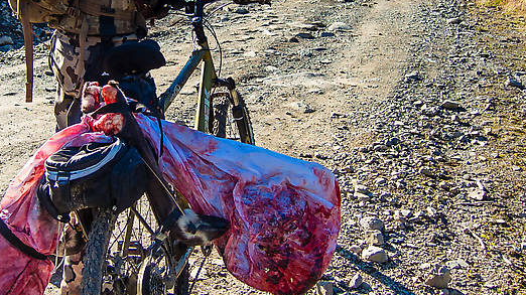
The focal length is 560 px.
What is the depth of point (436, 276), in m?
3.09
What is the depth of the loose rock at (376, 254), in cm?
328.8
